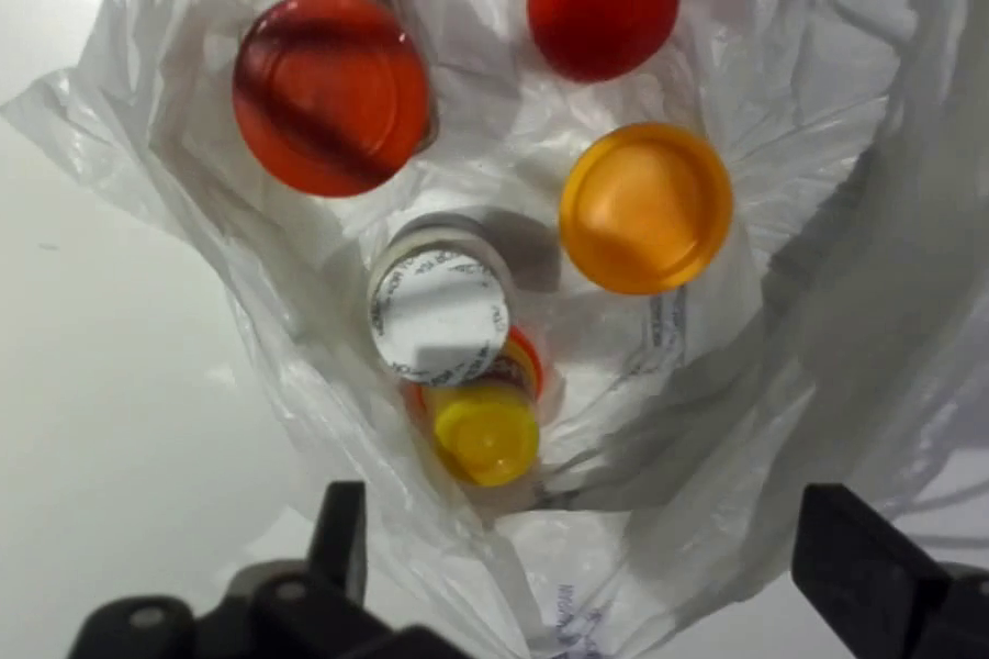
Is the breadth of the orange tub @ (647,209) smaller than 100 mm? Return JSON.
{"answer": true}

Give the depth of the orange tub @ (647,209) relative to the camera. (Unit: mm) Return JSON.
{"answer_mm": 242}

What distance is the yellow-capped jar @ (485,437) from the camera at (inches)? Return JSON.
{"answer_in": 11.0}

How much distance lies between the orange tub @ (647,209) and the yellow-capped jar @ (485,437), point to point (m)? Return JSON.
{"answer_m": 0.092}

